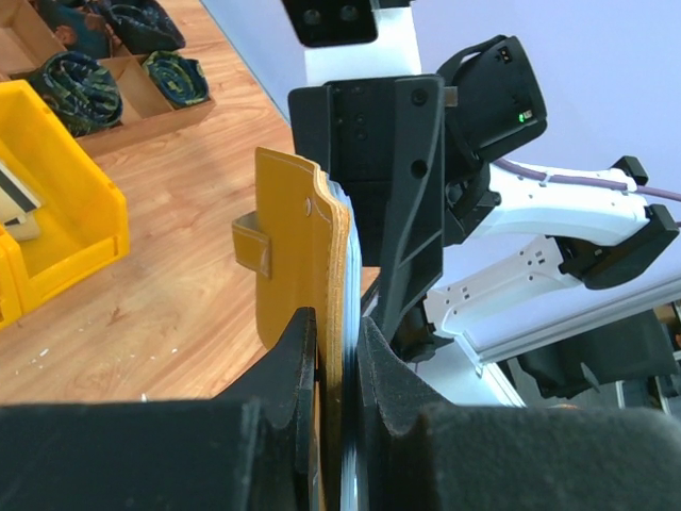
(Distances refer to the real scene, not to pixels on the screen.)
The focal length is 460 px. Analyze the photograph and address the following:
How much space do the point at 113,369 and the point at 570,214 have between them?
45.4 centimetres

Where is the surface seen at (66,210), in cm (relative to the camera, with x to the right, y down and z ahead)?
(-28.1, -4.6, 46.9)

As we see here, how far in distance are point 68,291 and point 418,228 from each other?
377mm

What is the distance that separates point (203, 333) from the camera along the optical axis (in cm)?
53.6

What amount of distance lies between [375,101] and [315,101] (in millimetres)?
29

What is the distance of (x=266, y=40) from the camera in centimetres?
92.2

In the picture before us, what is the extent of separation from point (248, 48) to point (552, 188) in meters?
0.753

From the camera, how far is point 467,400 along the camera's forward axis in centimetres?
91.4

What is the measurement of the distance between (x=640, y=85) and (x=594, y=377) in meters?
1.991

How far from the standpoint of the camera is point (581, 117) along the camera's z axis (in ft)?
2.502

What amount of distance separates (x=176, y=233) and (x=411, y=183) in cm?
43.4

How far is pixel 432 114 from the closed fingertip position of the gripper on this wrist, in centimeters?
10.9

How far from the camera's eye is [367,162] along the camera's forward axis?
0.767ft

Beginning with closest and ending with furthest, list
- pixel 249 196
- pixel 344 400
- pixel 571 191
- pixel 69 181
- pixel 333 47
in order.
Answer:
pixel 344 400, pixel 333 47, pixel 571 191, pixel 69 181, pixel 249 196

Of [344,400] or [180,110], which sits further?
[180,110]

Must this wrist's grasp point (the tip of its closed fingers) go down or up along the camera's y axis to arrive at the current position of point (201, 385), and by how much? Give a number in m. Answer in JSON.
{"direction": "down", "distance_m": 0.124}

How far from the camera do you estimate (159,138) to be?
621mm

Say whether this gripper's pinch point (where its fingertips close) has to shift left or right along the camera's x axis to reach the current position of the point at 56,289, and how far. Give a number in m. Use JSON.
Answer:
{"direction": "left", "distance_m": 0.253}

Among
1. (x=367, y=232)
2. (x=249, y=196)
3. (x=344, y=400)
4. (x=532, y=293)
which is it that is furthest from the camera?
(x=249, y=196)

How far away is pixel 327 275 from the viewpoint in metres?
0.113

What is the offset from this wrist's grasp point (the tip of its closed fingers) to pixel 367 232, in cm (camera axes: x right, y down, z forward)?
(1.4, -3.2, 9.9)

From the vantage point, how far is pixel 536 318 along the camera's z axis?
93.9cm

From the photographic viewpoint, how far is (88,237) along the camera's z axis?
1.554 feet

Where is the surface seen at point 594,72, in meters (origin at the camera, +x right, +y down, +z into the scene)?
(0.406, -0.292, 0.728)

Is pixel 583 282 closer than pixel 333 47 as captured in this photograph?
No

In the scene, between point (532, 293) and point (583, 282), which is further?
point (532, 293)

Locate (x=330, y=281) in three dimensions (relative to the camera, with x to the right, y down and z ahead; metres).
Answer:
(-0.002, 0.006, 0.111)
